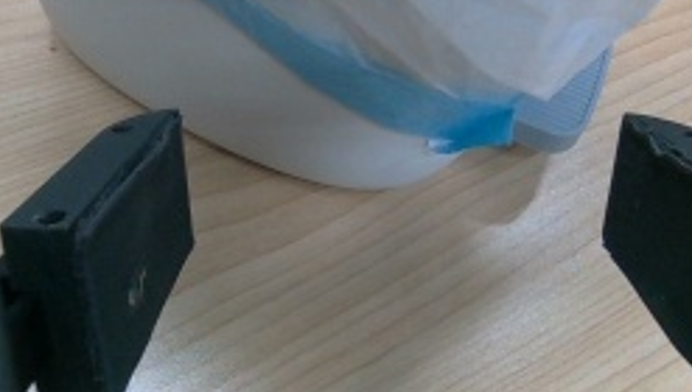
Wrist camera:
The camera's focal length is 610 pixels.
more distant: the spot at (7, 236) or the spot at (57, 121) ... the spot at (57, 121)
lens-to-spot at (43, 133) distance ... 204 mm
the spot at (438, 65) range from camera ... 137 mm
